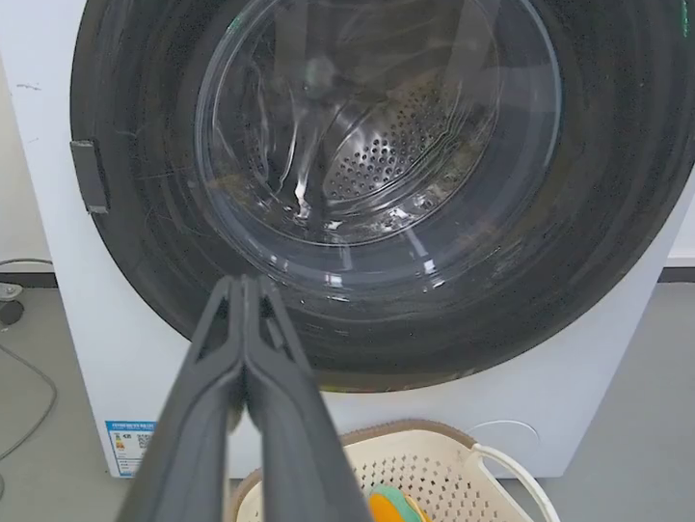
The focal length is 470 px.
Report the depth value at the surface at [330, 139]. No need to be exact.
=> around 18 inches
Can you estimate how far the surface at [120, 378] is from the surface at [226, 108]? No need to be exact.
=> around 13 inches
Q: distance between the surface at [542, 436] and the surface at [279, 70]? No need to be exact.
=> around 21 inches
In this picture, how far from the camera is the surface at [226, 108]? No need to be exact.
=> around 16 inches
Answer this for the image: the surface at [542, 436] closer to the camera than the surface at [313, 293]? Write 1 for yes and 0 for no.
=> 0
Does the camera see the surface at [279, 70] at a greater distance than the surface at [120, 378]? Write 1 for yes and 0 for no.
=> 0
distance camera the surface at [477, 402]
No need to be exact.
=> around 23 inches
